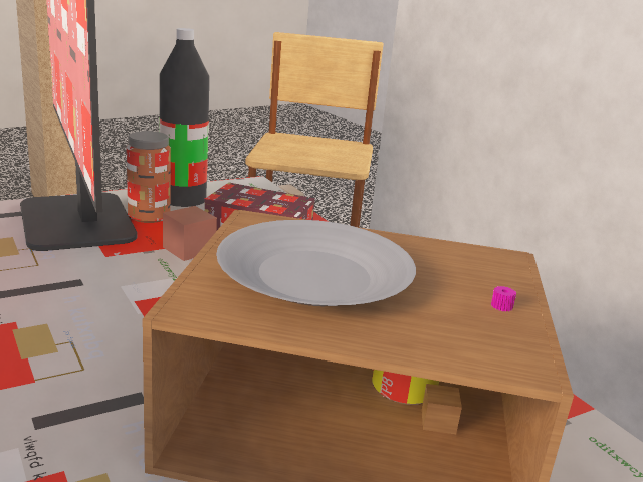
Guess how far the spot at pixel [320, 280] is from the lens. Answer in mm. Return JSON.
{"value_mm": 656}
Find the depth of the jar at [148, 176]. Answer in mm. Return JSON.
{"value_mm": 1134}
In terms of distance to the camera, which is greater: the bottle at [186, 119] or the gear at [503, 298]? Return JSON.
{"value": "bottle"}
